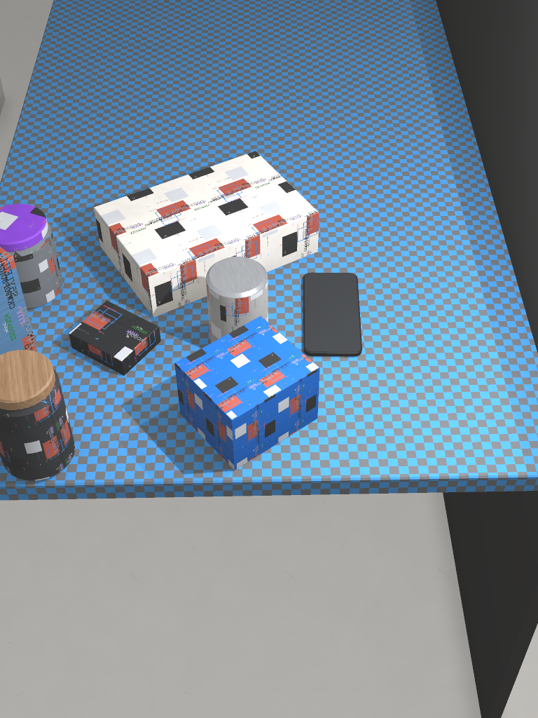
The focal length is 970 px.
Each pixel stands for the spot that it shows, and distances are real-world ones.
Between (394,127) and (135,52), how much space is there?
0.507 m

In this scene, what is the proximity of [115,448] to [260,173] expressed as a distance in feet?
1.546

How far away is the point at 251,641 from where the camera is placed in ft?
5.491

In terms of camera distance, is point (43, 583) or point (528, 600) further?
point (43, 583)

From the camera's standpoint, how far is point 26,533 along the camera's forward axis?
1.830 meters

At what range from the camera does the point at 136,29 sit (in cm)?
180.3

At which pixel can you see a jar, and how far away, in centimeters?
(31, 252), 121.6 centimeters

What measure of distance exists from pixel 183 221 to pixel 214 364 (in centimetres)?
28.7

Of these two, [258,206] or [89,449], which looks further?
[258,206]

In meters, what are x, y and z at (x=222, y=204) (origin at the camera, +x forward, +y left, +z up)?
(1.320, 0.063, 0.210)

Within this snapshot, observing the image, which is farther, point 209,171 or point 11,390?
point 209,171

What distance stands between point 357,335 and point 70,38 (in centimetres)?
91.7

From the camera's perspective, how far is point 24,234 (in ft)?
3.969

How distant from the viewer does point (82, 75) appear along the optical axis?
66.55 inches

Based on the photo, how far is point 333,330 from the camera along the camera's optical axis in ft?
4.062

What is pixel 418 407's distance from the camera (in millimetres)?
1159

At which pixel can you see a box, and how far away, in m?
(247, 391), 1.059 m

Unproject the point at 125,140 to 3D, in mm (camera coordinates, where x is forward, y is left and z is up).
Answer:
(1551, 230, 349)

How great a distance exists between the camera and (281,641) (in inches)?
65.91
